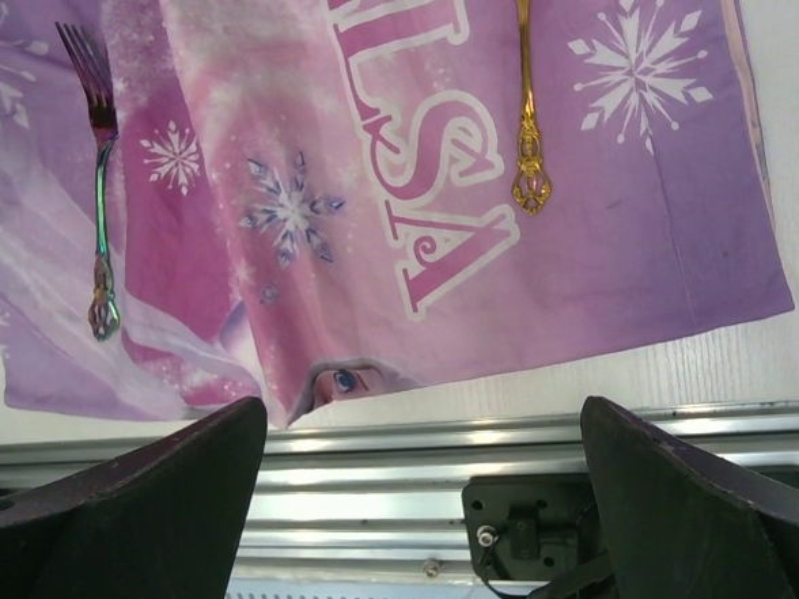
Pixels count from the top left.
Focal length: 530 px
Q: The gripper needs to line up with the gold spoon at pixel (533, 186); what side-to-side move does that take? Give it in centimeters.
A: right: 5.7 cm
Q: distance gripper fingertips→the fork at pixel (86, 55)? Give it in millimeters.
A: 336 mm
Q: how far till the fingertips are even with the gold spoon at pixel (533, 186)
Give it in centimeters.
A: 16.3 cm
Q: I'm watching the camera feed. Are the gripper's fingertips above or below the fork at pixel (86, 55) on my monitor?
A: below
